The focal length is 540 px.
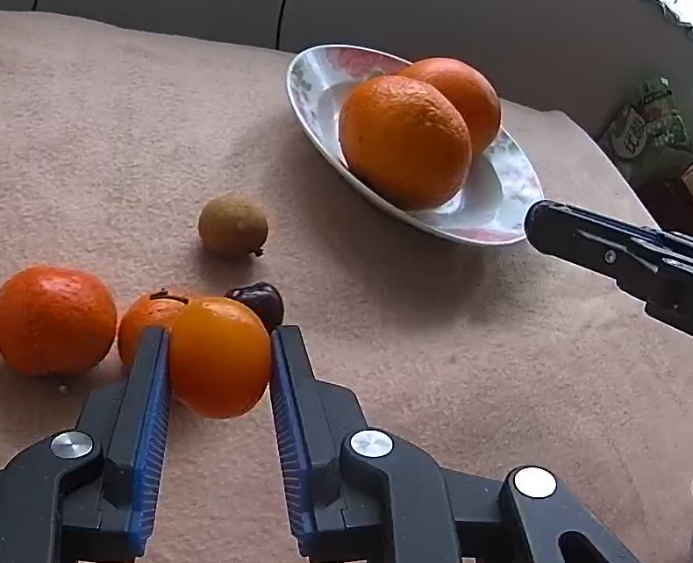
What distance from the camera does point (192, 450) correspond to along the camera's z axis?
168mm

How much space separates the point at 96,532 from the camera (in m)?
0.065

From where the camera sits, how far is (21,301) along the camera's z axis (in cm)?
13.6

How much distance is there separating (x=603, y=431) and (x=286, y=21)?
0.459 metres

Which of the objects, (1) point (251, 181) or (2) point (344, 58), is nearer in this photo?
(1) point (251, 181)

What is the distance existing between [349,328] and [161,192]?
0.344ft

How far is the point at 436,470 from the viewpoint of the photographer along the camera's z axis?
0.269 feet

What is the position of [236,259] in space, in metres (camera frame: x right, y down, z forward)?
(-0.048, -0.010, 0.231)

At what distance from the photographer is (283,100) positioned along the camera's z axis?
1.077ft

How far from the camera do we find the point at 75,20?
0.949 ft

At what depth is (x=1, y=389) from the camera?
0.479ft

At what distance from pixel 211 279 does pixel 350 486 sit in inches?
5.94

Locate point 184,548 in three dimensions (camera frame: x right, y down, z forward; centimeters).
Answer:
(-4.4, 8.4, 14.6)

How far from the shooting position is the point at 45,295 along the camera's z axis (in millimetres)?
139

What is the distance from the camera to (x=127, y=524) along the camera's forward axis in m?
0.068

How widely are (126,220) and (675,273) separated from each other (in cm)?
21.4

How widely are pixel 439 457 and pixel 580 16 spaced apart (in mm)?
691

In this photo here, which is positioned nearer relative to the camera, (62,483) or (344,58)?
(62,483)

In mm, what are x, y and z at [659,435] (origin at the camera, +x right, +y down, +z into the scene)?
(198, 100, 286)

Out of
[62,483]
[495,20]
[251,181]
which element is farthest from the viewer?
[495,20]

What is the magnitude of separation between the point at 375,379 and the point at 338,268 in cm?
6.0

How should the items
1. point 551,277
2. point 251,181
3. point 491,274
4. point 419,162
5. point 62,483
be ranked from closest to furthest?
point 62,483
point 419,162
point 251,181
point 491,274
point 551,277

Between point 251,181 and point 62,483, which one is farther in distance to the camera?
point 251,181
